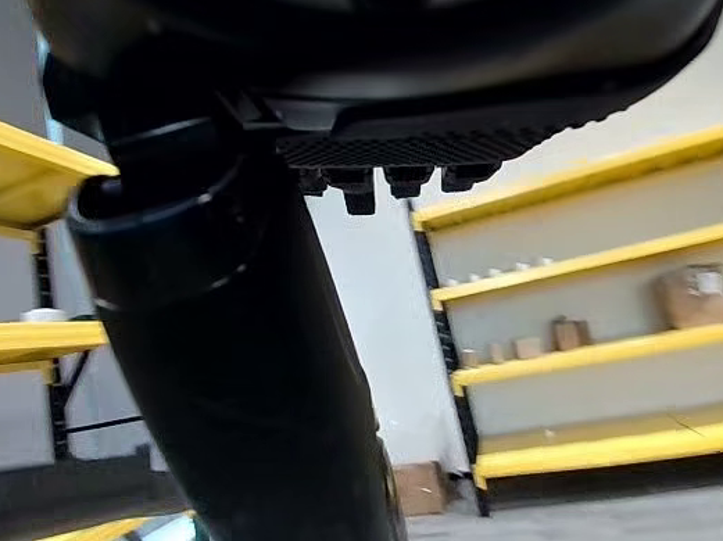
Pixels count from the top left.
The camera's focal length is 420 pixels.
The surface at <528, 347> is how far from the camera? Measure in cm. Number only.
168.4

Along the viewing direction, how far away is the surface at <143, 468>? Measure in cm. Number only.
22.1

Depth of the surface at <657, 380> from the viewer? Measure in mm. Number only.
1606

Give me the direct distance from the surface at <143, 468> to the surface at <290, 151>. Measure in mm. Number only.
221

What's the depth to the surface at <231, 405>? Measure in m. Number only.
0.065

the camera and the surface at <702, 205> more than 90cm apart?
yes

